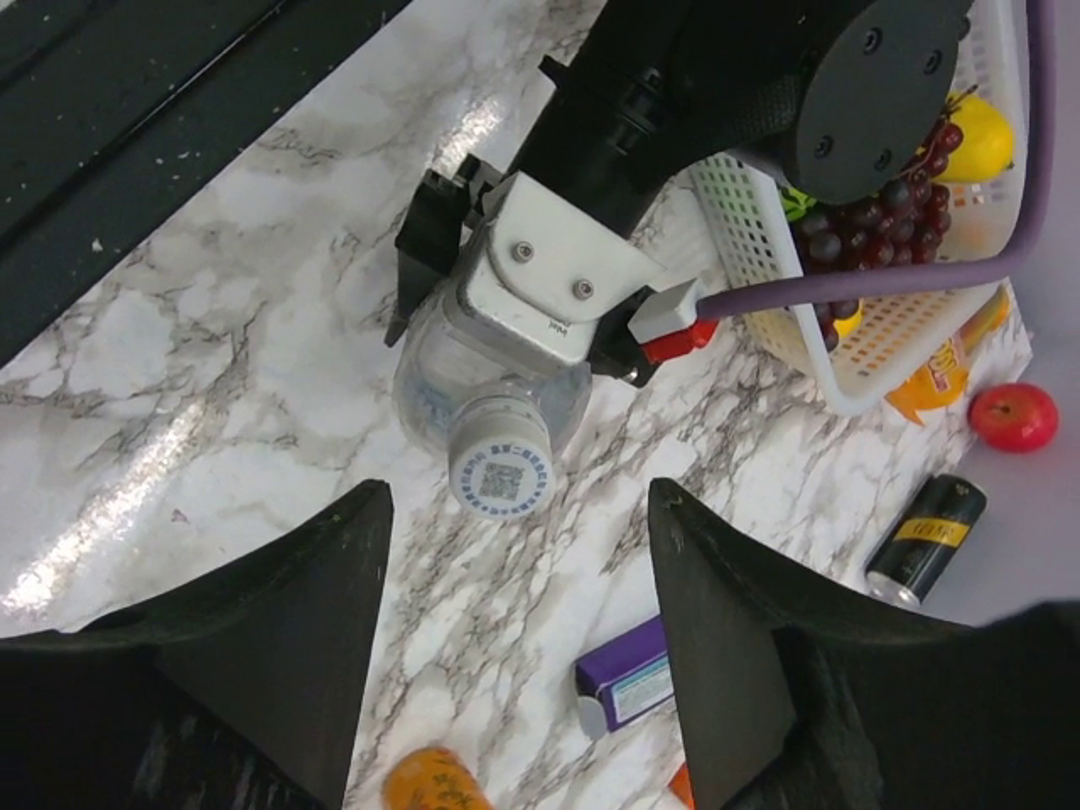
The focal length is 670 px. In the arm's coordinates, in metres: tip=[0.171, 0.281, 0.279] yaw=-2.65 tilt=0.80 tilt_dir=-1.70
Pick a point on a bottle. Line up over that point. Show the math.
Bottle: pixel (500, 422)
Going straight down, the gripper lands at: (447, 449)
Offset right in the image ~ 0.015 m
Offset up in the image ~ 0.007 m
Image right, in the arm's axes = (cos(yaw), sin(yaw)) = (cos(-2.65), sin(-2.65)) = (-0.882, -0.472)
Image up, in the arm's axes = (-sin(yaw), cos(yaw)) = (0.472, -0.882)
Move = offset right * image right + offset up * image up = 0.015 * (-0.882, -0.472) + 0.007 * (0.472, -0.882) = (-0.010, -0.013) m
New position = tip + move = (0.171, 0.281) + (-0.010, -0.013) = (0.161, 0.268) m
Distance to move = sqrt((-0.010)**2 + (-0.013)**2) = 0.016 m
Already lined up (within 0.02 m)? 0.016 < 0.02, so yes
